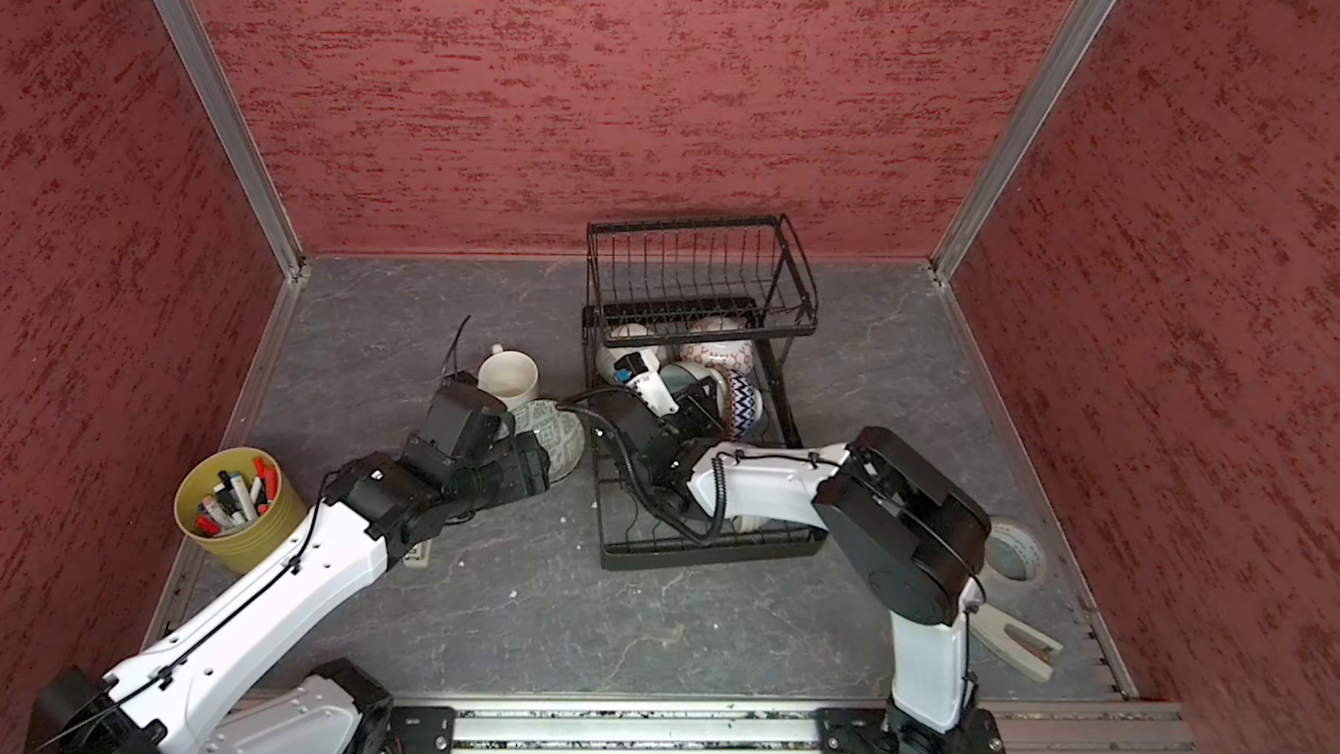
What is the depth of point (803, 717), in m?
0.787
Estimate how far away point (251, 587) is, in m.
0.472
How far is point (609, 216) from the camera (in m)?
1.191
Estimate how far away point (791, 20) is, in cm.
92.7
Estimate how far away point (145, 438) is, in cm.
86.4
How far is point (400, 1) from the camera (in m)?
0.905
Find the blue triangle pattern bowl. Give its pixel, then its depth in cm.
(729, 357), 102.6 cm
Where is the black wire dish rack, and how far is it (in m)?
(684, 279), 0.940 m
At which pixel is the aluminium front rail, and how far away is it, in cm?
(1118, 746), 76.7 cm
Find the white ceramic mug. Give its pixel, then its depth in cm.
(510, 375), 99.9 cm
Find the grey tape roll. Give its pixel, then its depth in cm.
(1006, 548), 90.3 cm
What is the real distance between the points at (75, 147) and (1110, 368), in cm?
126.8
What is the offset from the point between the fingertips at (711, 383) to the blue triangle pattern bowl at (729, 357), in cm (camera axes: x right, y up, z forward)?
4.5, 3.1, 10.0
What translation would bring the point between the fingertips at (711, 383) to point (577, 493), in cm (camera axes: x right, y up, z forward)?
-18.3, -15.5, 2.8
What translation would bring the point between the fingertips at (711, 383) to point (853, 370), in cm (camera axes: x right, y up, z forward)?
25.7, 0.7, 16.8
